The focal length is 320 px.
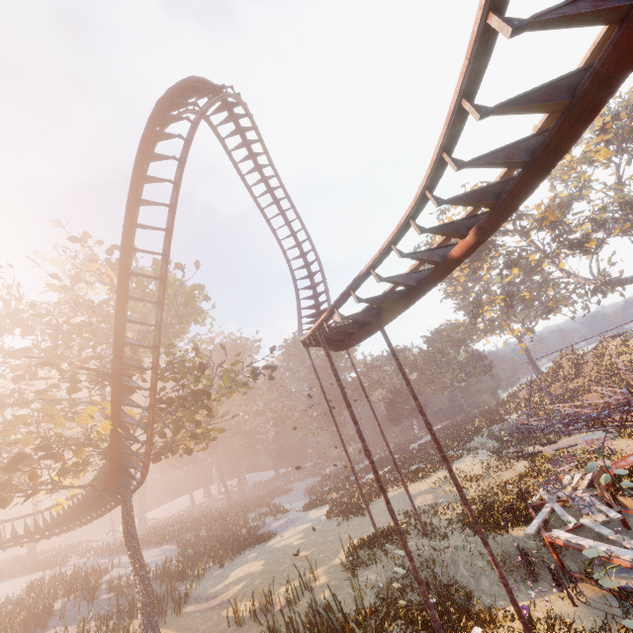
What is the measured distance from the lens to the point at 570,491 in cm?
1319

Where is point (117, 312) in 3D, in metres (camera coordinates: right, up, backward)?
(-7.44, 0.17, -11.82)

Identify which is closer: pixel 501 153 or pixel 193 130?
pixel 501 153

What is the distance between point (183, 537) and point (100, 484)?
22.5 m

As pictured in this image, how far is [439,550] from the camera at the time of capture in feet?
42.2

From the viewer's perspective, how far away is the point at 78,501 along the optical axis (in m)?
20.8

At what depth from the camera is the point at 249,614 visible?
14172 mm

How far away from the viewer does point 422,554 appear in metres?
13.4

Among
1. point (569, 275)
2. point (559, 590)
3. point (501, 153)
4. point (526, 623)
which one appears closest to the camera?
point (501, 153)

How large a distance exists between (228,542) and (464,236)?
34.1m

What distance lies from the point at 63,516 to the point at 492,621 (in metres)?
26.4

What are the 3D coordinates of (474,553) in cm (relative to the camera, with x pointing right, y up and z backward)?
(614, -922, -1231)

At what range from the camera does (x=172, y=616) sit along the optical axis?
16.1m

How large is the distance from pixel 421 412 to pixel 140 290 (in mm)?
15439

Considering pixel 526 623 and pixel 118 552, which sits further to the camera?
pixel 118 552

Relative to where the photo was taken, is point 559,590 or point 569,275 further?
point 569,275

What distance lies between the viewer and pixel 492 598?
10.7 metres

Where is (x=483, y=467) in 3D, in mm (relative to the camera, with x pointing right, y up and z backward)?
(11584, -10484, -22000)

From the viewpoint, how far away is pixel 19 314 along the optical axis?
47.9ft

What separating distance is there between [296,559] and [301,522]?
9.44 meters

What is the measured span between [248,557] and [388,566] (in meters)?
14.5

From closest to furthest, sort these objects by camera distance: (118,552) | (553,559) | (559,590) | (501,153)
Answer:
1. (501,153)
2. (559,590)
3. (553,559)
4. (118,552)

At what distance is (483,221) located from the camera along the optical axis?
18.9 ft
